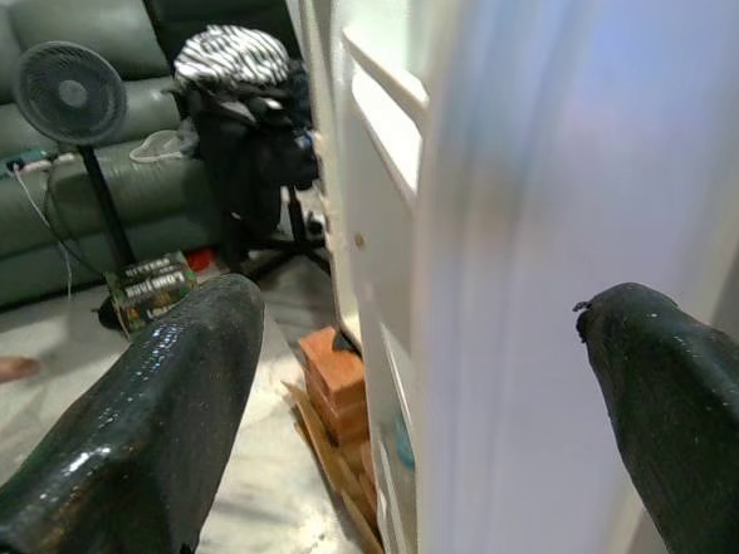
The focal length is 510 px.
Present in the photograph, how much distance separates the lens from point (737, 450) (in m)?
0.060

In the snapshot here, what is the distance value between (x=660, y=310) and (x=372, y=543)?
0.895 meters

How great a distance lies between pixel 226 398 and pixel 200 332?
13 millimetres

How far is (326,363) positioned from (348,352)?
0.053 metres

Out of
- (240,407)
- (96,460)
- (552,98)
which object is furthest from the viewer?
(552,98)

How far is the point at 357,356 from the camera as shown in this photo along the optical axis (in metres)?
1.054

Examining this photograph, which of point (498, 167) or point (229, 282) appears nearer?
point (229, 282)

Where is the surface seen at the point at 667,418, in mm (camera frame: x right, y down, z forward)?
(44, 21, 73)

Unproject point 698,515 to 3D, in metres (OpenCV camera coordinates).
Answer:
(0.044, 0.032, 0.068)

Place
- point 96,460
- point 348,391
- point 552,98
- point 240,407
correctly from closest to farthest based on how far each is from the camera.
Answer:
point 96,460, point 240,407, point 552,98, point 348,391

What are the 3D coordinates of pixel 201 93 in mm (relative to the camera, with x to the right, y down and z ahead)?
(-408, -447, 1246)

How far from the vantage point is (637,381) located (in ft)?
0.264

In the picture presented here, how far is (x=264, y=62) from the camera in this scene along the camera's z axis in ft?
4.473

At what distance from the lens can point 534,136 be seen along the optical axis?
13.9cm

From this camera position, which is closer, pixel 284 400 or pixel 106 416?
pixel 106 416

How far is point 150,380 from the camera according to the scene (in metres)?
0.066

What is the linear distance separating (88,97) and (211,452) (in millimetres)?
1454

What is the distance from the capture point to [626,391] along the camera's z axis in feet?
0.276

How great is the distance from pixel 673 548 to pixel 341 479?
976mm

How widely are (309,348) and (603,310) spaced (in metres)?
1.023

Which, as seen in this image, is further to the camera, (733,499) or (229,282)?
(229,282)

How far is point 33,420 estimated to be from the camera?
4.103 ft

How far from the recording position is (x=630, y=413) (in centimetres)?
8.3
